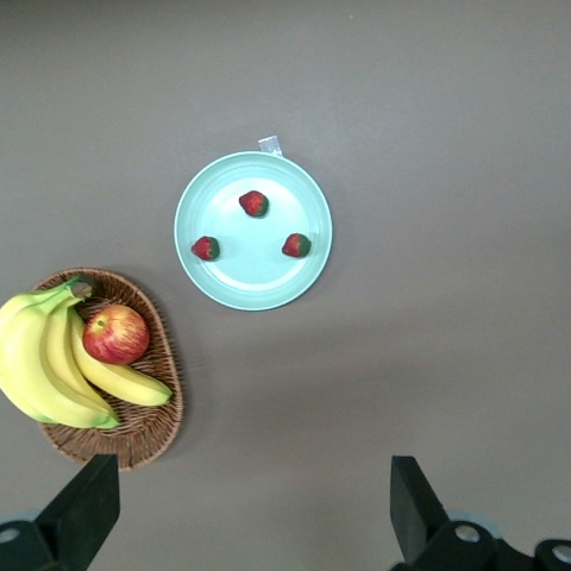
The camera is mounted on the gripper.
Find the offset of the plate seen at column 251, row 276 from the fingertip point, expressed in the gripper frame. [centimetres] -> left: 3.5, up: 4.2, forward: 44.3
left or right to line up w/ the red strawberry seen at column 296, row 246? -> right
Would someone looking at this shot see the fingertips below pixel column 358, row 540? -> no
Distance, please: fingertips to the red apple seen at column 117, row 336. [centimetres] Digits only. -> 43.3
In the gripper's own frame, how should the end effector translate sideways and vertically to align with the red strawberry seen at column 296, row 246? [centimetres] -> right: 2.3, up: 8.0
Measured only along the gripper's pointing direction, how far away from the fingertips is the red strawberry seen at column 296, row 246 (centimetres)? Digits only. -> 41.2
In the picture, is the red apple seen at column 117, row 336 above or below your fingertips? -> above
